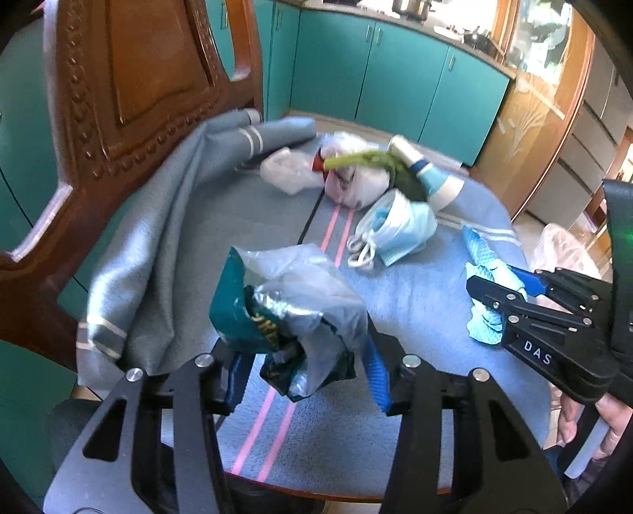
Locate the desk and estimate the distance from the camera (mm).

(198, 222), 207 millimetres

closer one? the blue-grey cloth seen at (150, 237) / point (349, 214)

the blue-grey cloth seen at (150, 237)

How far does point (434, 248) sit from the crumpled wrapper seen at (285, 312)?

about 189 millimetres

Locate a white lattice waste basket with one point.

I'd need a view that shows the white lattice waste basket, and this one doesn't.

